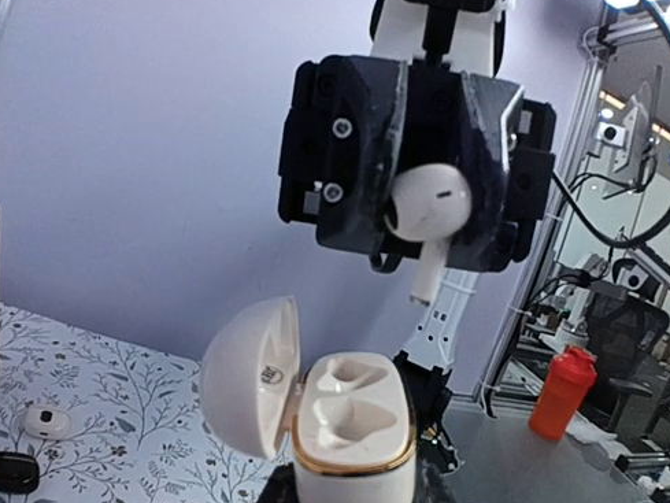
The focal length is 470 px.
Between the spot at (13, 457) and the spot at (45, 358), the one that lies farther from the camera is the spot at (45, 358).
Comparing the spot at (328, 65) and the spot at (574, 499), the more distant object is the spot at (574, 499).
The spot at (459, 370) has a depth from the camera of eighty-four centimetres.
